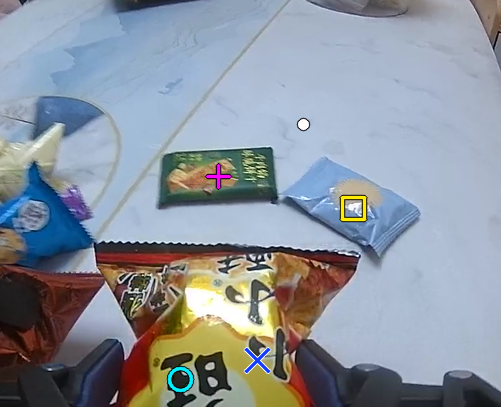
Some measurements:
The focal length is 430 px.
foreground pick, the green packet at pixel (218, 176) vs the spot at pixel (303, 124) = The green packet at pixel (218, 176).
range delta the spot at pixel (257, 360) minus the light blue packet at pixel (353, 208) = -0.174 meters.
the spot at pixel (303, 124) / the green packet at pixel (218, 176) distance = 0.108 meters.
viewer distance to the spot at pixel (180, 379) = 0.105 meters.
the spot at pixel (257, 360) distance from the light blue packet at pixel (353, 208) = 0.190 meters.
